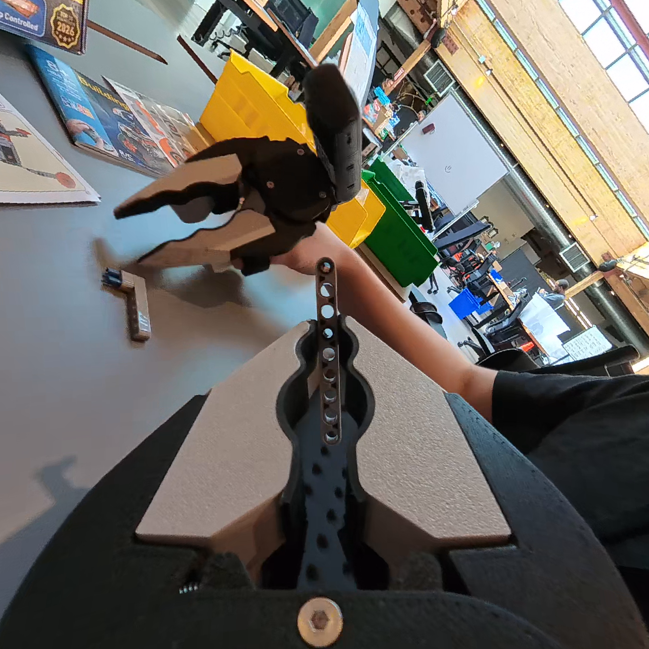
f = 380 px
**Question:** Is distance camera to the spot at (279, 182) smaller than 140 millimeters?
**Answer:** no

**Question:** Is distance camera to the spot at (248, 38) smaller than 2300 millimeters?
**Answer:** no

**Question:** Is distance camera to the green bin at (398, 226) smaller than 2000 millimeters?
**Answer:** yes

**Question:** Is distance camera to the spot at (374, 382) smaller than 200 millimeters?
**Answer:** yes

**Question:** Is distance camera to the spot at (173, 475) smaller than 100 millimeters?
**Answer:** yes

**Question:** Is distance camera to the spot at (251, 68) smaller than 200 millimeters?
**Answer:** no

